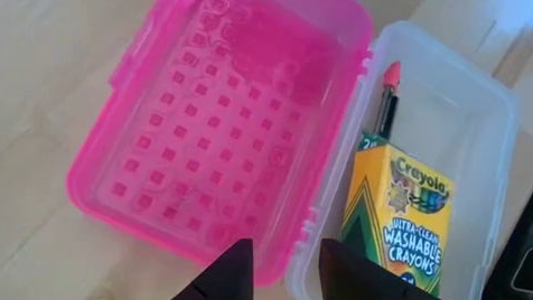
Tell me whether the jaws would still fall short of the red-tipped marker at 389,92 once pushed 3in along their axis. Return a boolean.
true
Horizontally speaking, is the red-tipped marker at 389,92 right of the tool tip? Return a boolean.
true
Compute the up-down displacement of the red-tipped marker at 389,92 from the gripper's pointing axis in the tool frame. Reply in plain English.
1.4in up.
